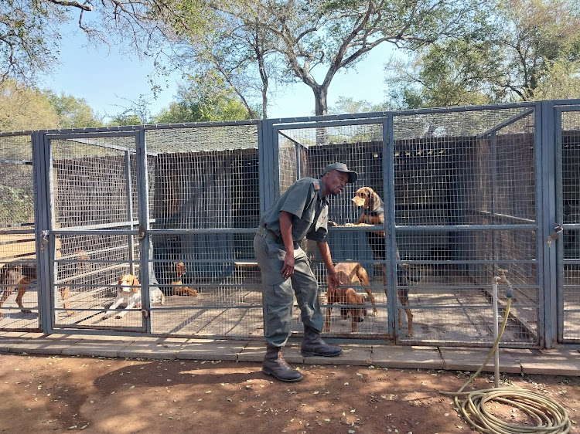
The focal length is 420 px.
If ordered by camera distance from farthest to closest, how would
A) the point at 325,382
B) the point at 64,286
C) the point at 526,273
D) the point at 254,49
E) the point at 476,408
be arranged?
the point at 254,49
the point at 64,286
the point at 526,273
the point at 325,382
the point at 476,408

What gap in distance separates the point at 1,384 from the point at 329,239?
419 centimetres

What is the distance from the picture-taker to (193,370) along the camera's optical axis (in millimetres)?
4422

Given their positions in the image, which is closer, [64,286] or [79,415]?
[79,415]

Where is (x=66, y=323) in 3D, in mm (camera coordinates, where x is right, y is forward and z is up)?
(-3169, 6016, -1505)

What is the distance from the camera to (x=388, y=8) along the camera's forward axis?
19.0m

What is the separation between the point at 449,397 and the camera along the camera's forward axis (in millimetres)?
3662

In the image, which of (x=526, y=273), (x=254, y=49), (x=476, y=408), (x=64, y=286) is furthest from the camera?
(x=254, y=49)

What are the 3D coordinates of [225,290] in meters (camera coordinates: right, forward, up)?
(-1.16, 7.63, -1.33)

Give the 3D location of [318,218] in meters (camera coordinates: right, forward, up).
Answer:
(0.29, 4.37, -0.02)

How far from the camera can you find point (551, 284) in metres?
4.46

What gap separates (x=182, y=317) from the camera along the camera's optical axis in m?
6.46

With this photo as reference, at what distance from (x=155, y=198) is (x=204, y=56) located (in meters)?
7.42

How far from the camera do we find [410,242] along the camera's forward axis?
5.84 meters

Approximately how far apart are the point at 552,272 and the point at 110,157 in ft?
21.6

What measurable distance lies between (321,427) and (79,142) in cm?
478

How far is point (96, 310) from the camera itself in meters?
5.25

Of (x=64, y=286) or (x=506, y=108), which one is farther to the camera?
(x=64, y=286)

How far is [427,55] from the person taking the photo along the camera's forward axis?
2055 centimetres

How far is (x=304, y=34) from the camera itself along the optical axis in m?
20.2

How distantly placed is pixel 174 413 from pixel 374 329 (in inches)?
106

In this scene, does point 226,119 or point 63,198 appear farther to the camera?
point 226,119

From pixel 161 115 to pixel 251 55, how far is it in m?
14.8
